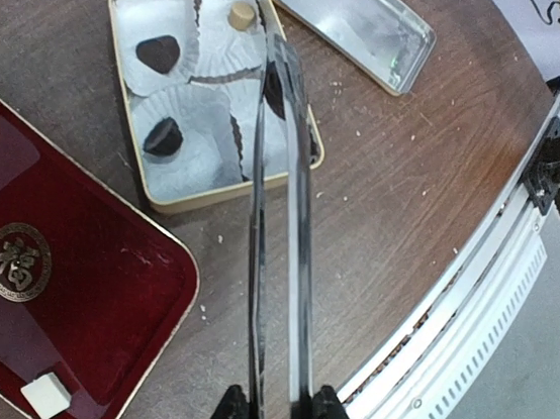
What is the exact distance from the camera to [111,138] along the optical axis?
22.3 centimetres

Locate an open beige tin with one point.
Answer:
(217, 190)

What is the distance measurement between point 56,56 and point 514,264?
510 millimetres

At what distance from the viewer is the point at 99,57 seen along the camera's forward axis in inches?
8.94

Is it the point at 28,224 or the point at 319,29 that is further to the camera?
the point at 319,29

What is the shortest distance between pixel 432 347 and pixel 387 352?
5.4 centimetres

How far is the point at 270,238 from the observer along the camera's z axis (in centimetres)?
25.1

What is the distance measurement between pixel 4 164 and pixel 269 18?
22.6cm

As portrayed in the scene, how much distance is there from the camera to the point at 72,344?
0.627ft

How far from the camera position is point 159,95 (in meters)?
0.229

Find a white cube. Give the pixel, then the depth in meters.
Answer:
[48, 395], 0.165 meters

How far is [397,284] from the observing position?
281 mm

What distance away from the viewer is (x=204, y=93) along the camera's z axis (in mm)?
233

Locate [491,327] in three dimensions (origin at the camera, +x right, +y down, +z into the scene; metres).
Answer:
(0.235, 0.128, 0.311)

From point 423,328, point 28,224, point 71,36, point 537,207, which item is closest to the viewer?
point 28,224

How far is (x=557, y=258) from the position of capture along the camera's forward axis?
0.375 meters

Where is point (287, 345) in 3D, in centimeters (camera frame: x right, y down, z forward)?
(0.6, 10.2, 24.1)

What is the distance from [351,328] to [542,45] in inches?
23.35

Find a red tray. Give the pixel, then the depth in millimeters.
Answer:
[96, 306], 202 millimeters

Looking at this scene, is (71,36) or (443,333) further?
(443,333)
